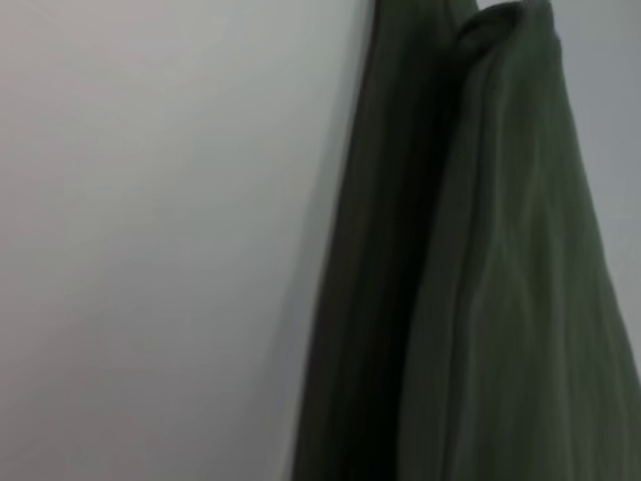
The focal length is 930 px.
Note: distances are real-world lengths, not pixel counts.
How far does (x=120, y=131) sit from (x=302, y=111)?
2.22 inches

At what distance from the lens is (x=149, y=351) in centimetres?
12.8

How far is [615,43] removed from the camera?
1.778 ft

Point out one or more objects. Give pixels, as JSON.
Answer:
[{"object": "shirt", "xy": [514, 352]}]

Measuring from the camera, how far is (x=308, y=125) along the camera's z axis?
17.9 cm

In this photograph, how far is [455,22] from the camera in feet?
0.83

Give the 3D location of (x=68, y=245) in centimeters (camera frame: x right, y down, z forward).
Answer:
(-3.1, 0.1, 11.6)

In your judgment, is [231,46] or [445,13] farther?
[445,13]

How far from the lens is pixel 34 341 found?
0.11m

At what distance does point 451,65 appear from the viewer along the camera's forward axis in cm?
24.0

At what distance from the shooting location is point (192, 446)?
0.442 feet

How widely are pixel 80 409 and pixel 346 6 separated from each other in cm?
11.9

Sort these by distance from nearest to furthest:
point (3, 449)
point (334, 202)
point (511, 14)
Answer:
1. point (3, 449)
2. point (334, 202)
3. point (511, 14)

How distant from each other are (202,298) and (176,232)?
11 mm

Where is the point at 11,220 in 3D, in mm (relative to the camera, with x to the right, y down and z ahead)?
(-35, -2, 108)

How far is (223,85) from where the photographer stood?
0.15m

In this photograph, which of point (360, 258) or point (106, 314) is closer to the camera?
point (106, 314)
